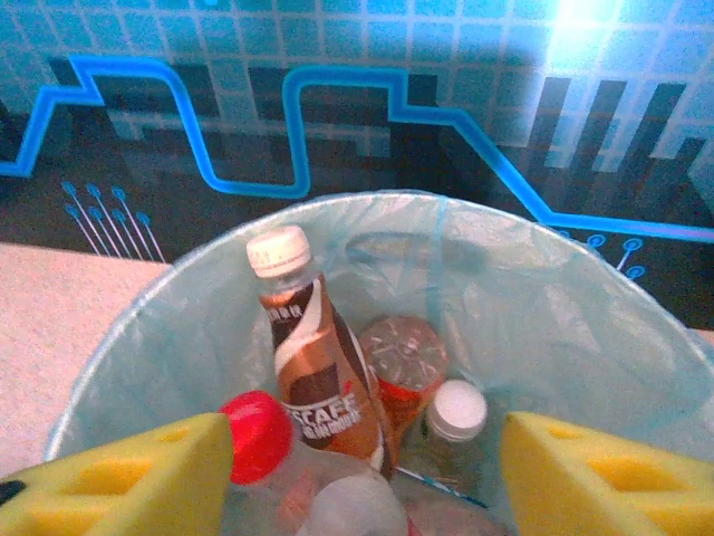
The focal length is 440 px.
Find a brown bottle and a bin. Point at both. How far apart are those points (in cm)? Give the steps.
Brown bottle: pixel (318, 369), depth ≈ 23.3 cm
Bin: pixel (536, 324), depth ≈ 24.6 cm
Offset in the image plane ≈ 12.4 cm
Depth offset = 24.6 - 23.3 = 1.3 cm
Distance = √(offset in the image plane² + depth offset²) = √(12.4² + 1.3²) = 12.5 cm
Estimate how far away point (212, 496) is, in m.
0.083
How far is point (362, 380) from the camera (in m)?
0.248
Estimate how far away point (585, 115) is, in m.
0.373
